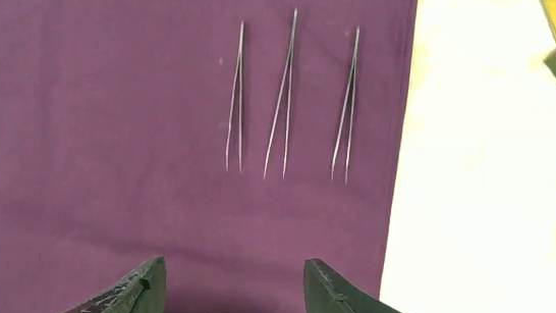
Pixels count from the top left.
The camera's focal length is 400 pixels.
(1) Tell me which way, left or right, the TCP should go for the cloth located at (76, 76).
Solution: Left
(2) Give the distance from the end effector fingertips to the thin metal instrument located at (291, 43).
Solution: ~8.8 inches
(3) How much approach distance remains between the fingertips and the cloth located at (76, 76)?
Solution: ~8.8 inches
